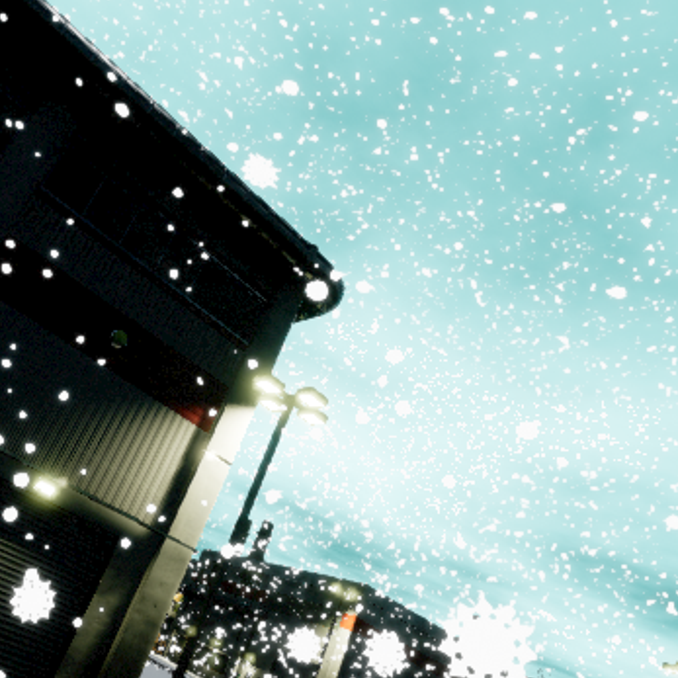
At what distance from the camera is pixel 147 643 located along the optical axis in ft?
47.0

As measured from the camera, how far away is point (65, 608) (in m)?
13.6

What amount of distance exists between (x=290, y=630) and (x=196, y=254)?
130 ft

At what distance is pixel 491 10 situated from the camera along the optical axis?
9.42 m

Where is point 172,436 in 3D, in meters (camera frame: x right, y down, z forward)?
(-4.50, 2.62, 15.99)

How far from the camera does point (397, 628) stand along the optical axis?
47263mm

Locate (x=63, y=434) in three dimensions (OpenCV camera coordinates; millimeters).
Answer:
(-6632, 2291, 13975)

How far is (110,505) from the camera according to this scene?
14.2m

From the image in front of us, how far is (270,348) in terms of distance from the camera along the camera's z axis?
18.5m

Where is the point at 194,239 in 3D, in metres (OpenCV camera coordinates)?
(-4.19, -2.76, 17.50)

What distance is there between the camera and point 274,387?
56.6ft

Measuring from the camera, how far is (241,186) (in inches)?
680

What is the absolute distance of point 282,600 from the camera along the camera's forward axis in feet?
165

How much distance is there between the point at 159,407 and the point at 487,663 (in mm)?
15759
